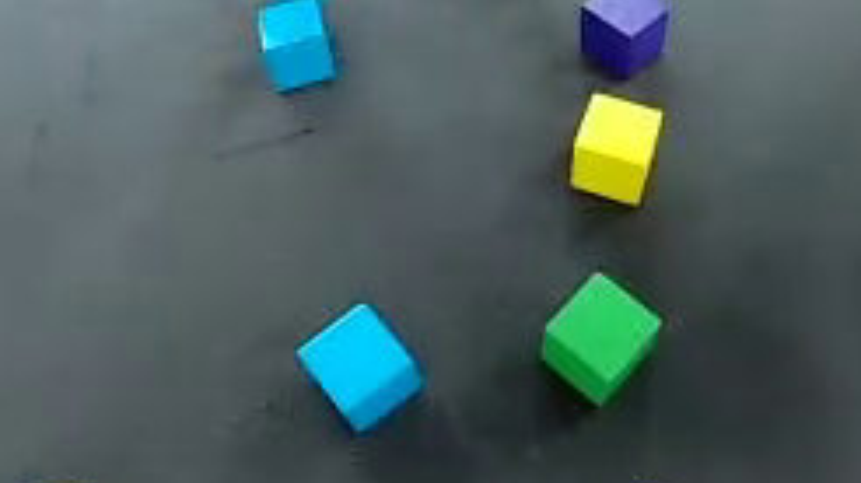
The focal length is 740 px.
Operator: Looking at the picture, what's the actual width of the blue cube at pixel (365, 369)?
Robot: Approximately 3.1 centimeters
